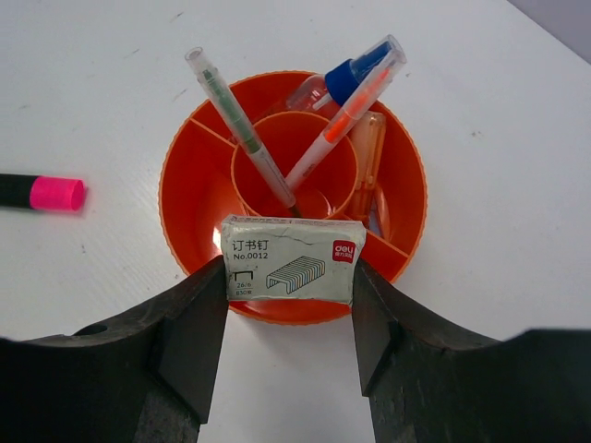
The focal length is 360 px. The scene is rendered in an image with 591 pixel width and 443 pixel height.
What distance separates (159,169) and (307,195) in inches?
5.30

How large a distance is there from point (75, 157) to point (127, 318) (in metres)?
0.274

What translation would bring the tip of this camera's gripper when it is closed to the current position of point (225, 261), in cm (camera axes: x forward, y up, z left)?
(-1.6, 0.3, 2.3)

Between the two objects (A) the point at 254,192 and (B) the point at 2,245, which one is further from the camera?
(B) the point at 2,245

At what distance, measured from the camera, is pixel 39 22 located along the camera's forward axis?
0.337 m

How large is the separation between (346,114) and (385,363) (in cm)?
11.7

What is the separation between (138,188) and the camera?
0.294 metres

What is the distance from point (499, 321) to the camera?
27.7 cm

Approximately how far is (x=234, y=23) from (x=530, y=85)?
0.949 feet

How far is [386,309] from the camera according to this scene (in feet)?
0.294

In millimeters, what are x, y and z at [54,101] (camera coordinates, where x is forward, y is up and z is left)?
(314, 103, 218)

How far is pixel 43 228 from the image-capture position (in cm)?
28.2

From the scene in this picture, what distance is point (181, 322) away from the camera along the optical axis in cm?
9.0

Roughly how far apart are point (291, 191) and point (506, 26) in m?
0.315

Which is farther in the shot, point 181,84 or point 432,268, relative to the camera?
point 181,84

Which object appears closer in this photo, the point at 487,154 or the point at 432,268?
the point at 432,268

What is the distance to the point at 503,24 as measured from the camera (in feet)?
1.184

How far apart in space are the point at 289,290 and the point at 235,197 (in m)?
0.142

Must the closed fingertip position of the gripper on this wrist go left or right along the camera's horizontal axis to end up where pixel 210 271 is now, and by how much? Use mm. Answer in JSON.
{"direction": "left", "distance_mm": 26}

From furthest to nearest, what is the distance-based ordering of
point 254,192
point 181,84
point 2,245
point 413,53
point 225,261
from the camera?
point 413,53
point 181,84
point 2,245
point 254,192
point 225,261

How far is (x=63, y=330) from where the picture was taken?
0.858 feet

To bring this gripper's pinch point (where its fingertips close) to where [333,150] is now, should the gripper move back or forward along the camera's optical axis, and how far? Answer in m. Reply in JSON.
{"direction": "forward", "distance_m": 0.049}

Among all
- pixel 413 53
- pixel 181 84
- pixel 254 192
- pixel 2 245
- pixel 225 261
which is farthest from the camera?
pixel 413 53

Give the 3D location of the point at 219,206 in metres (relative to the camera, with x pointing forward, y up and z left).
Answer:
(0.262, 0.009, 0.061)

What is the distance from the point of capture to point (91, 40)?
334mm

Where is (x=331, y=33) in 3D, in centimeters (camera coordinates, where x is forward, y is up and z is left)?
(34.8, 17.9, -2.6)

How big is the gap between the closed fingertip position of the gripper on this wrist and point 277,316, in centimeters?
5.1
